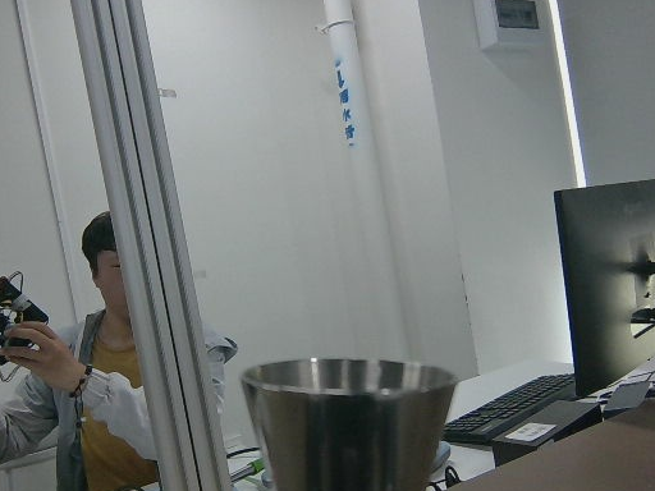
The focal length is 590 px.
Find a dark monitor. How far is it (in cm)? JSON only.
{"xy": [632, 276], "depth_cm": 103.6}
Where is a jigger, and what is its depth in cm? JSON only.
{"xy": [347, 428], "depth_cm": 11.3}
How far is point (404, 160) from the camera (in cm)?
251.5
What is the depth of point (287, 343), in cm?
277.1
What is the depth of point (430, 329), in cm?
256.9
